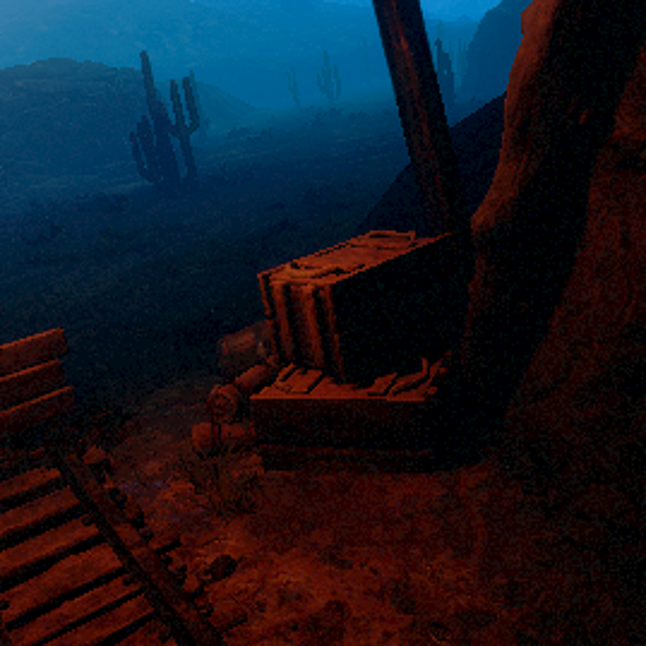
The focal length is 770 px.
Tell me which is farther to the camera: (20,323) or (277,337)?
(20,323)

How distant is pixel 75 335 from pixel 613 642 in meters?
7.97

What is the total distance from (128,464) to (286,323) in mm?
1613

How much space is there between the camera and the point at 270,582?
3736mm

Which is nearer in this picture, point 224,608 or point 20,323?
point 224,608

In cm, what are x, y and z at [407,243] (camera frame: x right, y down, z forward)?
(52, -51, 475)

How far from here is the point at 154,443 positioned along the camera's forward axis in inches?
223

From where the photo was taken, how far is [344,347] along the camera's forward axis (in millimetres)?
4384

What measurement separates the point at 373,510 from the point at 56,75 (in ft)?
114

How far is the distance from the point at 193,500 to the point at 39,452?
4.74ft

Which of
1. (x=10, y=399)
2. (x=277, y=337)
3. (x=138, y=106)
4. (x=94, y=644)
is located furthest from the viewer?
(x=138, y=106)

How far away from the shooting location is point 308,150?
85.5ft

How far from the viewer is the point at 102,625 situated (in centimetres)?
361

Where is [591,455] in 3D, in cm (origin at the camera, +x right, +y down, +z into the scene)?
(132, 63, 384)

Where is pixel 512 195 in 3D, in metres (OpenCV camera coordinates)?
(0.98, -0.67, 3.89)

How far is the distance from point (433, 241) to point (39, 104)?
3063 cm

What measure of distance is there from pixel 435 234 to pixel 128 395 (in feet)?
11.9

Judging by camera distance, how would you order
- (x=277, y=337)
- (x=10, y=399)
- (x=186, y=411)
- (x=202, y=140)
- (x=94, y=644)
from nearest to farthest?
(x=94, y=644) → (x=277, y=337) → (x=10, y=399) → (x=186, y=411) → (x=202, y=140)

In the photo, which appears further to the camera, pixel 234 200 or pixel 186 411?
pixel 234 200

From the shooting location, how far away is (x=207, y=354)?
26.3ft

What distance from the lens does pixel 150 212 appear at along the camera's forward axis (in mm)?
18554

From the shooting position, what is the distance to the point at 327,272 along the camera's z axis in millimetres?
4428

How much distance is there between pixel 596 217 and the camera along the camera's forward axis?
3.81m
